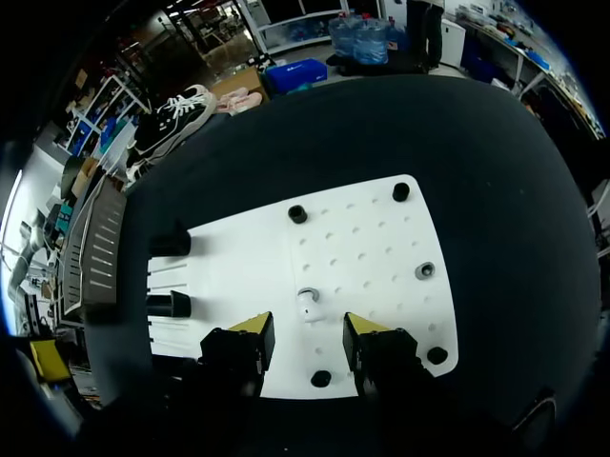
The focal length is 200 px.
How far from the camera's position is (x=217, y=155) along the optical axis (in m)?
0.221

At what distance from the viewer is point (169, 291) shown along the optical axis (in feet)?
0.559

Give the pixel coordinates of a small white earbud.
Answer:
(307, 305)

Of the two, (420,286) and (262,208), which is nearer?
(420,286)

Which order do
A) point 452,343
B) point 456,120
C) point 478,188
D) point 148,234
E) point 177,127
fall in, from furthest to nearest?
point 177,127
point 148,234
point 456,120
point 478,188
point 452,343

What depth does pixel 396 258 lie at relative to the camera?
0.425 feet

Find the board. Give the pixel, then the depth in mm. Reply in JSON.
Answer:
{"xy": [362, 239], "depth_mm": 140}

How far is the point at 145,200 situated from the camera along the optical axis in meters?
0.249

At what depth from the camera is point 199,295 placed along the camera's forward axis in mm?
159

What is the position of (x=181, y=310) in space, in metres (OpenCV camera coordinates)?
(-0.107, 0.061, 0.137)

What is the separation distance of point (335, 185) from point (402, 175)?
5.8cm

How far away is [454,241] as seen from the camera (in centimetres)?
12.7

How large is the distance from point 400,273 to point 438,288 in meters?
0.031

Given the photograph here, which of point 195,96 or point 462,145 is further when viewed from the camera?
point 195,96

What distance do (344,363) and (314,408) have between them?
51 mm

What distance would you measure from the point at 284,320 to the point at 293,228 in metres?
0.069

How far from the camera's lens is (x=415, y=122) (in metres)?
0.169

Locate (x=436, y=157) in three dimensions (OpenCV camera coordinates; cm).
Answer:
(12.0, -7.7, 15.2)

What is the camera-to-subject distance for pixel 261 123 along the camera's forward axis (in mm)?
221
